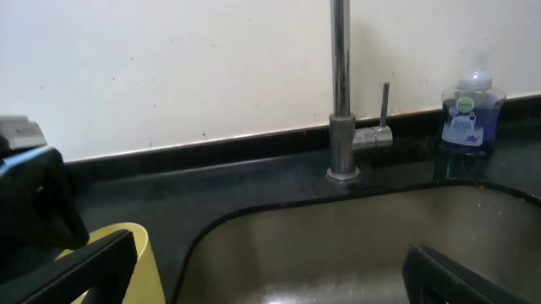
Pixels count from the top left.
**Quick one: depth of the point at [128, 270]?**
approx. 9.3 centimeters

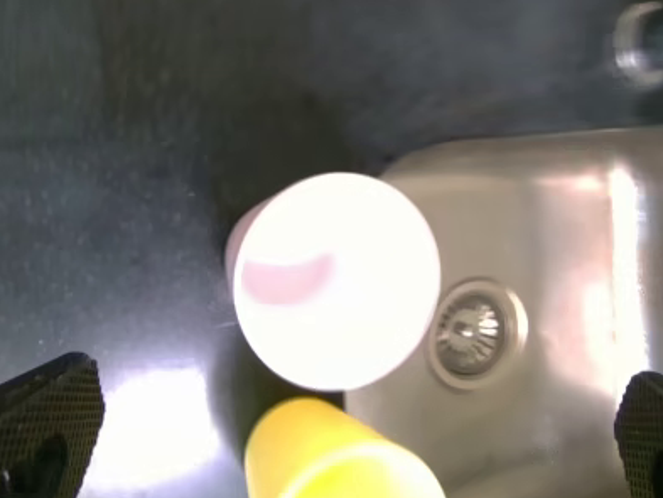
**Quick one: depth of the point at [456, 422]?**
approx. 30.8 centimeters

